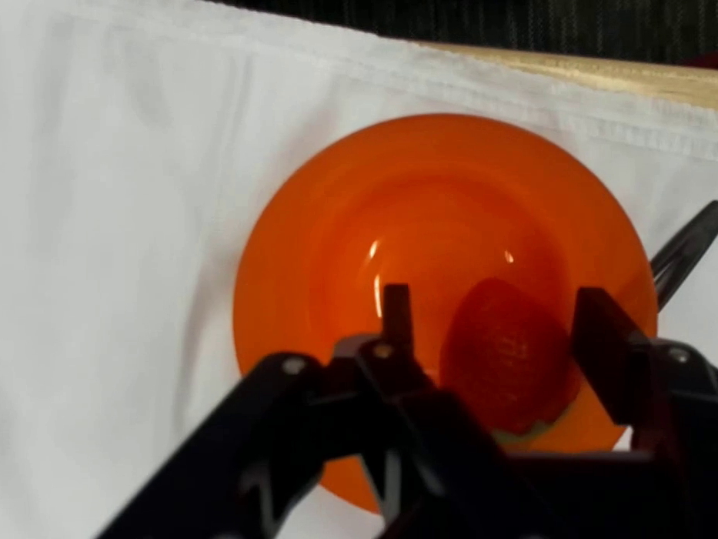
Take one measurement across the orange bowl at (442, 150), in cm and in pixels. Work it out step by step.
Physical size: about 12.2 cm
Edges: (234, 292), (619, 205)
Size in the image = sqrt((619 - 234)^2 + (292 - 205)^2) = 395 px
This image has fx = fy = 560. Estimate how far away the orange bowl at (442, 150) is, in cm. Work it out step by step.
Distance = focal length * physical size / size in the image = 560 * 12.2 / 395 = 17.3 cm
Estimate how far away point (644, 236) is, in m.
0.197
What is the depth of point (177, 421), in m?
0.220
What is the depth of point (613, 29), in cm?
115.0
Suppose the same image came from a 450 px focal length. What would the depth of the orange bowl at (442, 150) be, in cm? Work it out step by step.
Distance = focal length * physical size / size in the image = 450 * 12.2 / 395 = 13.9 cm
